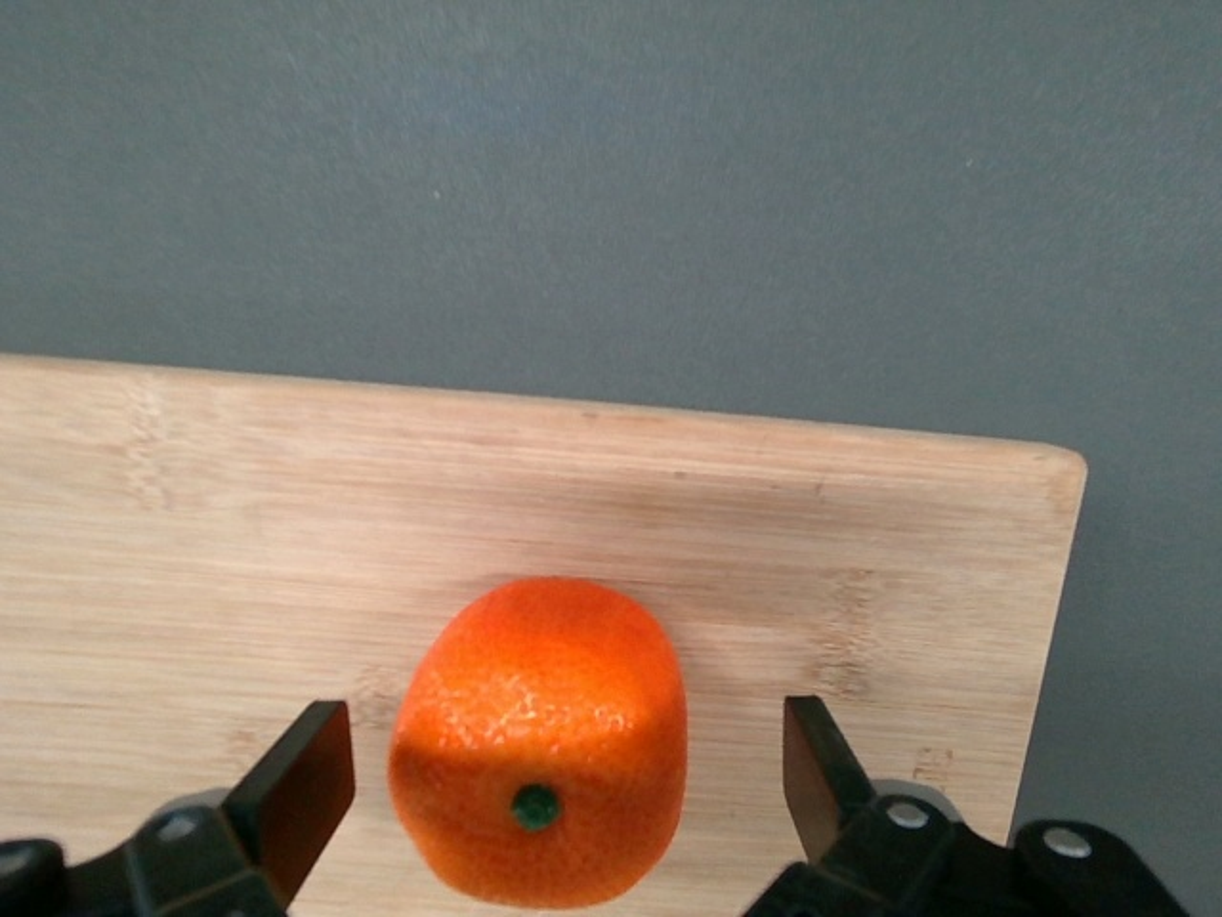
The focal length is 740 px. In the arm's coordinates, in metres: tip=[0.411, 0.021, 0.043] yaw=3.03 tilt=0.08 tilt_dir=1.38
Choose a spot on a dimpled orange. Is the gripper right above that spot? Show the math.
Dimpled orange: at (541, 763)
Spot straight below the gripper: (570, 746)
Offset right in the picture ≈ -0.004 m
Offset up in the picture ≈ 0.009 m, after correcting for the viewing angle (in raw pixels, the point is below the landing spot)
Picture right, in the arm's axes = (cos(yaw), sin(yaw)) = (cos(3.03), sin(3.03)) = (-0.994, 0.111)
Picture up, in the arm's axes = (-sin(yaw), cos(yaw)) = (-0.111, -0.994)
Move = offset right × picture right + offset up × picture up = -0.004 × (-0.994, 0.111) + 0.009 × (-0.111, -0.994) = (0.003, -0.009) m
Goal = tip + move = (0.411, 0.021) + (0.003, -0.009) = (0.414, 0.012) m
Length of the move = √(0.003² + (-0.009)²) = 0.009 m
Lined up (within 0.02 m)? 0.009 < 0.02, so yes
